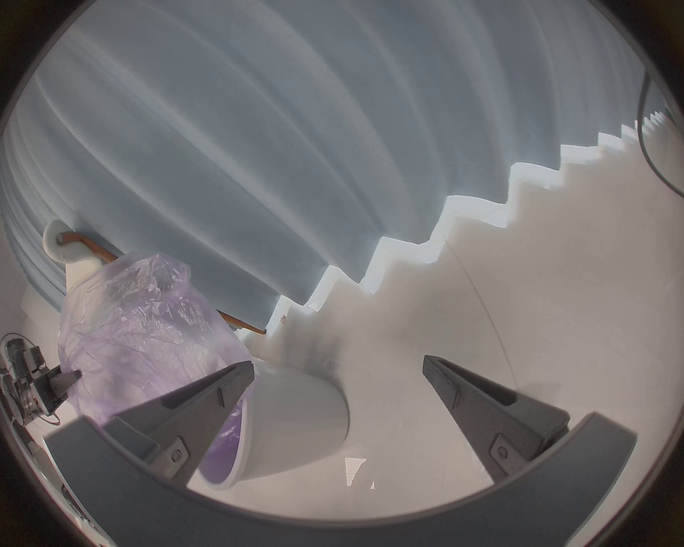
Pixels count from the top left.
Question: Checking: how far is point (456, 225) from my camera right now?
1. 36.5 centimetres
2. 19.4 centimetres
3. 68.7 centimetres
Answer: 1

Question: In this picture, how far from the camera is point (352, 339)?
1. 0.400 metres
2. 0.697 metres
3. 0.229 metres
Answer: 1

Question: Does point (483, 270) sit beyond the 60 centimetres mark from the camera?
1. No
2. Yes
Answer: 1

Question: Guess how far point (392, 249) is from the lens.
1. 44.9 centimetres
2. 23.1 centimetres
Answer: 1

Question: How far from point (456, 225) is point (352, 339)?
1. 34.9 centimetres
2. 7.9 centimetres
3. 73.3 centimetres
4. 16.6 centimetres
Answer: 1

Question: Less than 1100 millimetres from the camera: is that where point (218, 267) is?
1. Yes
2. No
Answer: 1

